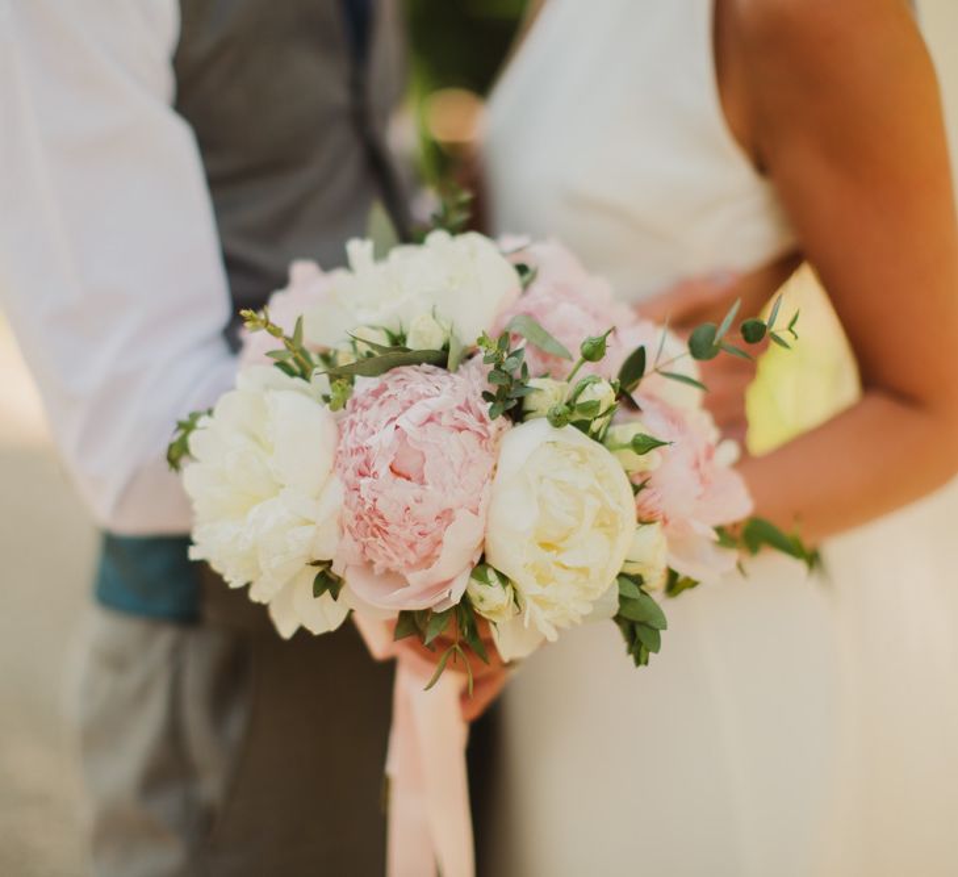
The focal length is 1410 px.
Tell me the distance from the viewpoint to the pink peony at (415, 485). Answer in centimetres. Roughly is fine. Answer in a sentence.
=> From where the picture was taken, the pink peony at (415, 485) is about 60 cm away.
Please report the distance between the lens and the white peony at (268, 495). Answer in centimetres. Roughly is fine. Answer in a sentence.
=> The z-distance from the camera to the white peony at (268, 495) is 64 cm.
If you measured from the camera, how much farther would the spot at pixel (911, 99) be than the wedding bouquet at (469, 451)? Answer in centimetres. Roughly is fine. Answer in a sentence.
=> Taking the wedding bouquet at (469, 451) as the reference, the spot at pixel (911, 99) is farther away by 11 cm.
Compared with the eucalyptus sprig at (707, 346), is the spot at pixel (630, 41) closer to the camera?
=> no
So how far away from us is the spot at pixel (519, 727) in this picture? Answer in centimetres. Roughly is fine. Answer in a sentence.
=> The picture puts the spot at pixel (519, 727) at a depth of 93 cm.
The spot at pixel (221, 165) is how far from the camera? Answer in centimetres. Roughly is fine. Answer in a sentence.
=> The spot at pixel (221, 165) lies at roughly 88 cm from the camera.
